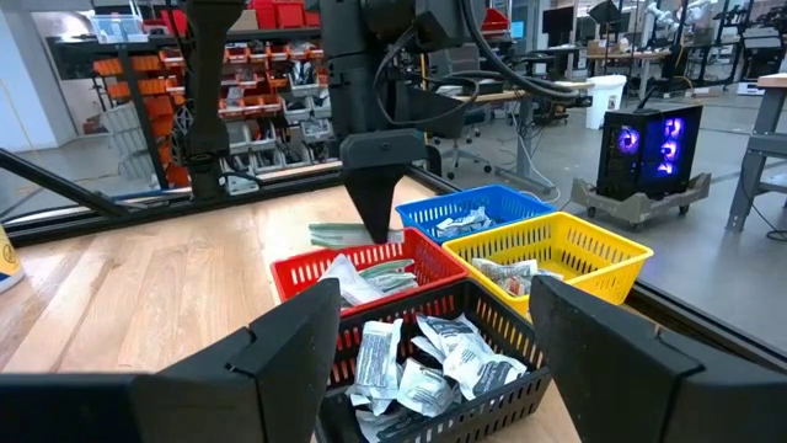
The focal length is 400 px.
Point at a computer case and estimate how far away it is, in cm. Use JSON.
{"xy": [648, 142], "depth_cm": 216.4}
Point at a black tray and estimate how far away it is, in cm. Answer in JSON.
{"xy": [482, 416], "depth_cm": 24.0}
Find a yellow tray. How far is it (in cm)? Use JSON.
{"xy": [597, 259], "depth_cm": 38.8}
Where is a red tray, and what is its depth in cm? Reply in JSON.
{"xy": [288, 277], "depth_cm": 37.9}
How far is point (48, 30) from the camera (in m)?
4.237
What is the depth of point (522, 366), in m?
0.264
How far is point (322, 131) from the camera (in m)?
2.332
